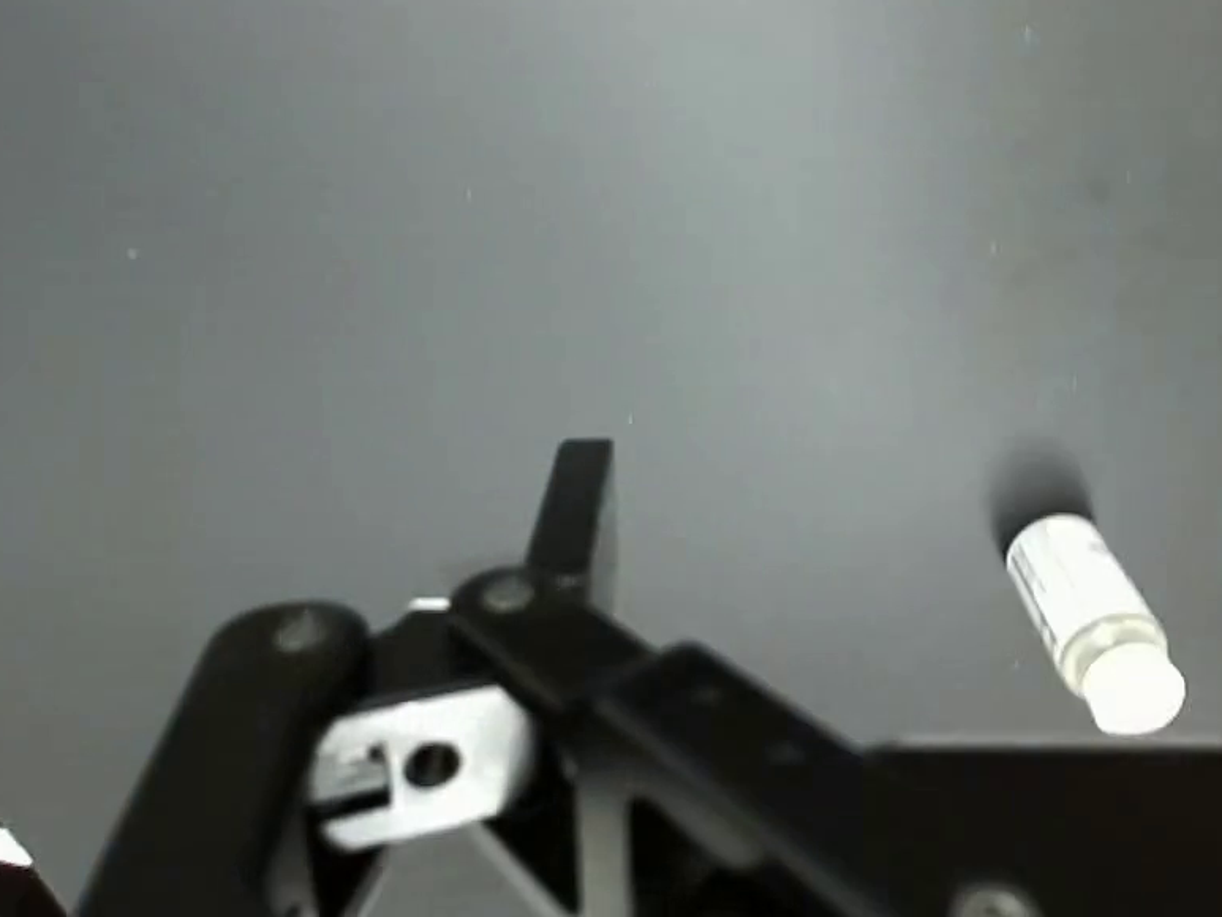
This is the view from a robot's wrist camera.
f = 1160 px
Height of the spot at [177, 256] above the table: 0.0 centimetres
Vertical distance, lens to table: 46.4 centimetres
